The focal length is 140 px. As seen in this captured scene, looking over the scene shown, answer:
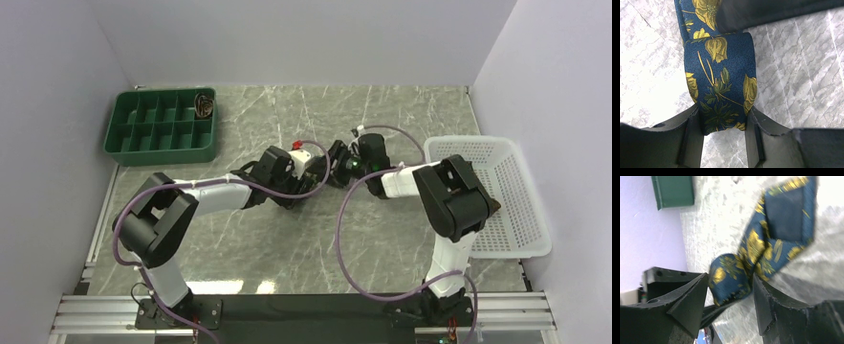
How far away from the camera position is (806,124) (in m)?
0.174

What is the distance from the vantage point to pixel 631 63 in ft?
0.484

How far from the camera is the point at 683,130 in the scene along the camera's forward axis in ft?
0.251

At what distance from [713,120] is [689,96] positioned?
2.27 inches

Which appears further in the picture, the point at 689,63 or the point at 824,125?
the point at 824,125

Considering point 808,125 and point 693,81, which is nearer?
point 693,81

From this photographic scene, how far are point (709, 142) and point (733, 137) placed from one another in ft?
0.099

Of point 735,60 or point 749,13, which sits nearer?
point 749,13

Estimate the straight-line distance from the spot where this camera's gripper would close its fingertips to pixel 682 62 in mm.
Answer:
64

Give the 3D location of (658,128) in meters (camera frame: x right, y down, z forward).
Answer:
(-0.036, 0.021, 0.066)

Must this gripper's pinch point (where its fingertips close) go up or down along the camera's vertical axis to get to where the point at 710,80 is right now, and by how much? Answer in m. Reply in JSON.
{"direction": "up", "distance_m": 0.021}

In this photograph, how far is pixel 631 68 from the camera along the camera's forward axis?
148mm

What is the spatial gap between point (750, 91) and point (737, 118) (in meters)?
0.027

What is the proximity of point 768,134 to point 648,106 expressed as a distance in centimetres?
15.0

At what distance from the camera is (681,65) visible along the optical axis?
15.1 centimetres

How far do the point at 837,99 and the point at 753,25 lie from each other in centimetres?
16.8

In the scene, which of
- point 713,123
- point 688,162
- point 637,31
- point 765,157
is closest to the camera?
point 765,157

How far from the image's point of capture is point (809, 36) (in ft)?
0.516

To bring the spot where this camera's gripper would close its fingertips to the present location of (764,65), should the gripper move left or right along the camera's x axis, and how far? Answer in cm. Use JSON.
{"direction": "right", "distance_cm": 4.4}

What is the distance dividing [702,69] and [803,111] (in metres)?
0.140

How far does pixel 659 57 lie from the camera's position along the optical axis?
149 millimetres

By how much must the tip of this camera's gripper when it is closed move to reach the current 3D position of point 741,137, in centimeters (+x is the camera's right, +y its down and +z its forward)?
(1.8, 4.8, 2.1)

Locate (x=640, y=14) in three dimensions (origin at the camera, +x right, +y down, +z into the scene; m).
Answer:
(-0.095, -0.073, 0.141)

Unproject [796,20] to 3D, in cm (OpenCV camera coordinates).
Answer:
(7.4, -7.2, 15.3)

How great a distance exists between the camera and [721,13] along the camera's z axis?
0.072 meters

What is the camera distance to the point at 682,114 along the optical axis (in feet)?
0.320

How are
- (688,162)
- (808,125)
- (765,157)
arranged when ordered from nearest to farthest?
(765,157), (688,162), (808,125)
